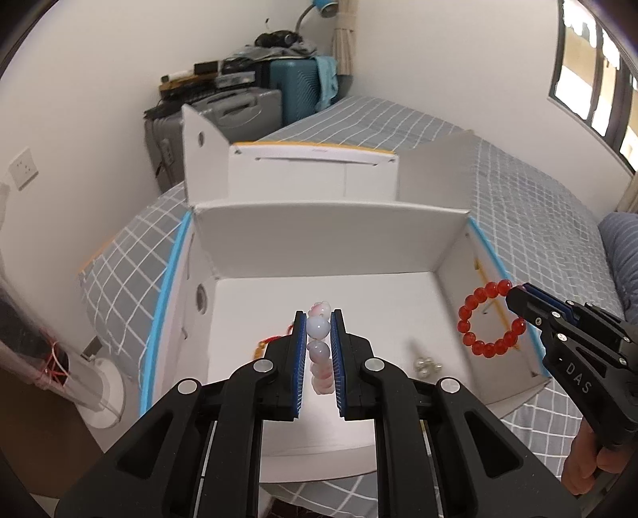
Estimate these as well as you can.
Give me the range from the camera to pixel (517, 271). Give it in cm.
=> It's roughly 38.9 cm from the lens.
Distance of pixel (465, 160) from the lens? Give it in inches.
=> That's 10.7 in.
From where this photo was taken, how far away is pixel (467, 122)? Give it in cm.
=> About 85.9 cm from the camera.
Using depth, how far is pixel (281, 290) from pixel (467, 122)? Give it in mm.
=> Approximately 1164 mm.
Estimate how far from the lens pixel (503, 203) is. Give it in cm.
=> Depth: 59.3 cm.
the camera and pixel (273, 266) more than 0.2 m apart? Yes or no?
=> Yes.
